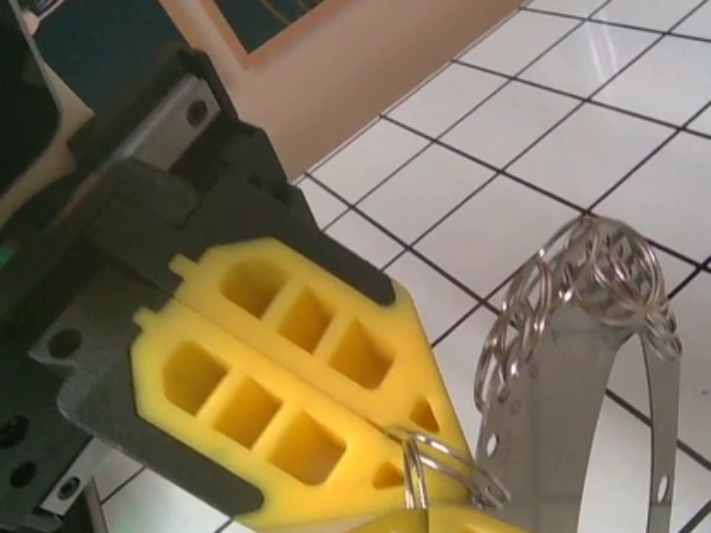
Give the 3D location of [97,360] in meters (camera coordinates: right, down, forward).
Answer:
(-0.043, 0.016, 0.117)

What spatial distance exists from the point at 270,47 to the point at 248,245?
0.61m

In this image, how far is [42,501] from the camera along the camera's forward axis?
0.15 m

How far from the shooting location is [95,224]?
0.416ft

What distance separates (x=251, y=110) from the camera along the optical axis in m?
0.71

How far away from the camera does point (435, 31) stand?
76.9 cm

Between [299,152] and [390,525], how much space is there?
2.258 ft

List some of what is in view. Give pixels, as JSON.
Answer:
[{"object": "keyring", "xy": [577, 392]}]

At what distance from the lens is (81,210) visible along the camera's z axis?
12.9cm

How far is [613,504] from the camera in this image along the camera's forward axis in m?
0.32

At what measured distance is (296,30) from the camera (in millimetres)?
702

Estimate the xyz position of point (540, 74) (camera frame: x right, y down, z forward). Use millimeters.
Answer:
(173, -178, 627)

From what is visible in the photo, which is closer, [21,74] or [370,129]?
[21,74]

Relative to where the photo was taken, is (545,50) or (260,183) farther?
(545,50)

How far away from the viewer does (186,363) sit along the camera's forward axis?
0.391ft

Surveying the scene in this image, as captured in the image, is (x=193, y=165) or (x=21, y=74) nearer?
(x=21, y=74)

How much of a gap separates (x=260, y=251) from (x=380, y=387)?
3.3 cm

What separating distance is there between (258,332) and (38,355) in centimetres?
3.8
